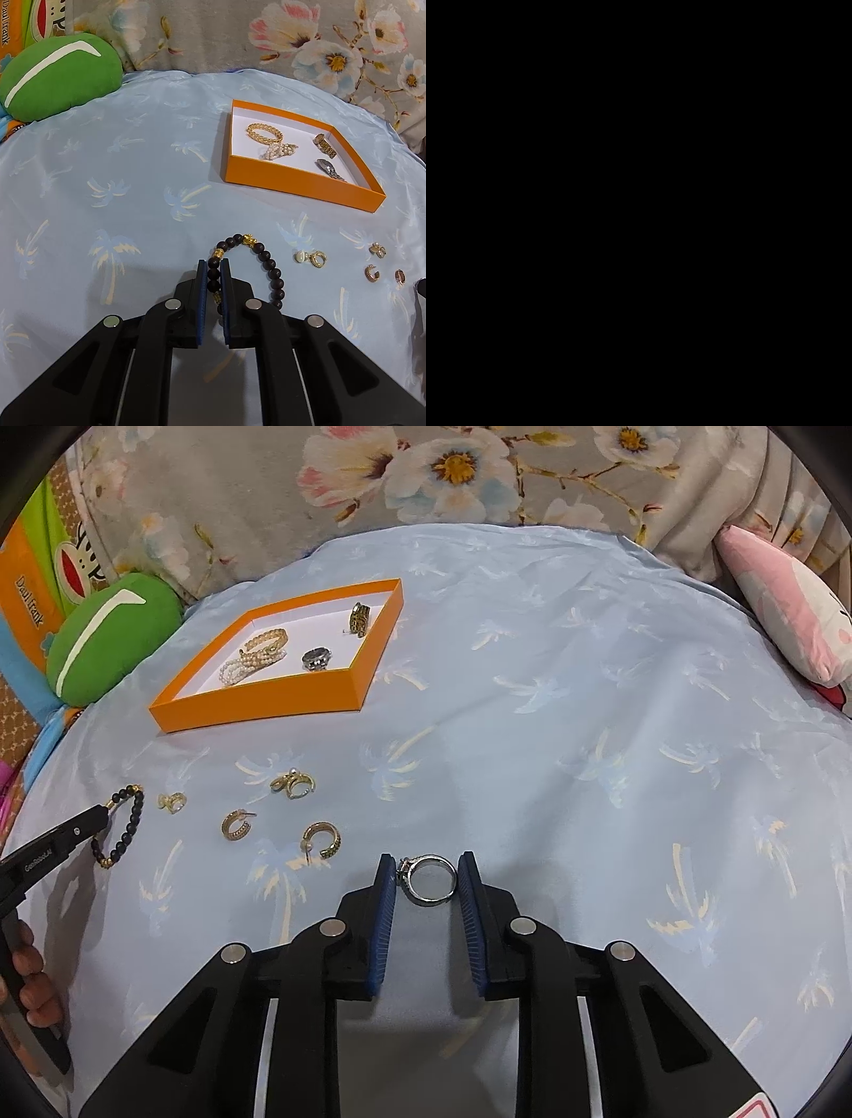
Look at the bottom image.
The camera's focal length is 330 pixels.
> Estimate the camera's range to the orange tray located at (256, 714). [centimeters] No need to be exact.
21
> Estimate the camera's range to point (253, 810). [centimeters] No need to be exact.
16
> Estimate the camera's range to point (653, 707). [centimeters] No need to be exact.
18
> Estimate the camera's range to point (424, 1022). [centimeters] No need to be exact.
9
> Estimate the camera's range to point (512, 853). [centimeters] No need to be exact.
13
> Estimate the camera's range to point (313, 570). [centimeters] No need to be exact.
44
